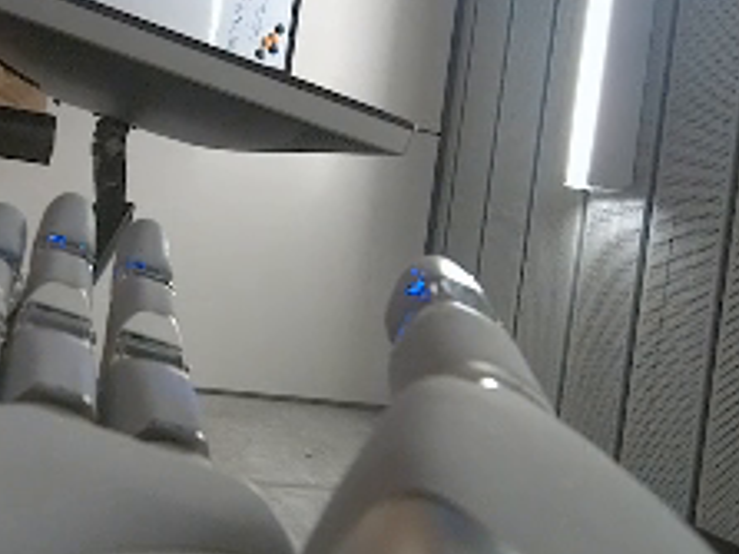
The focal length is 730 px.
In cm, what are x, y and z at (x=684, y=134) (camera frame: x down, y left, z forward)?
(-29.5, -64.9, 178.6)

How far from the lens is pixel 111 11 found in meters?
0.455

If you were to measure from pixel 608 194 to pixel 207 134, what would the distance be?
5.034 ft

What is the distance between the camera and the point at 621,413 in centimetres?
185.5

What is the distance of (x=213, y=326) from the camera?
7.458ft

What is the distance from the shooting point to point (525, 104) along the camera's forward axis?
221.4cm

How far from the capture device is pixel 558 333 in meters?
2.027

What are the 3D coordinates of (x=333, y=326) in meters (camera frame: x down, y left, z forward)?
(0.145, 0.142, 2.446)

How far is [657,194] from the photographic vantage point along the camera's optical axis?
182.3cm

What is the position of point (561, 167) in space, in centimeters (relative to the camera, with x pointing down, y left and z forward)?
(-27.1, -46.8, 207.0)

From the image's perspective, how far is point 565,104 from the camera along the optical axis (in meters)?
2.085

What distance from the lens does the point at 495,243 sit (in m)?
2.253

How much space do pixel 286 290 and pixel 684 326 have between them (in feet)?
3.605

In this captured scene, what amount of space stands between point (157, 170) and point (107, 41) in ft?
5.778

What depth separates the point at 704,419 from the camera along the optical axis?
1695 mm
